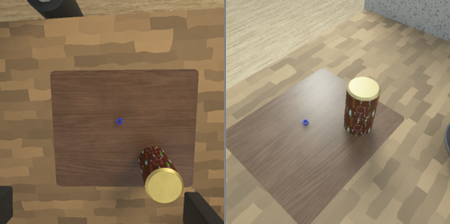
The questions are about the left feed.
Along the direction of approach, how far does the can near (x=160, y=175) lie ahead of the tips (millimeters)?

182

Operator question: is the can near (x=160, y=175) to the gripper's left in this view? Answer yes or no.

no

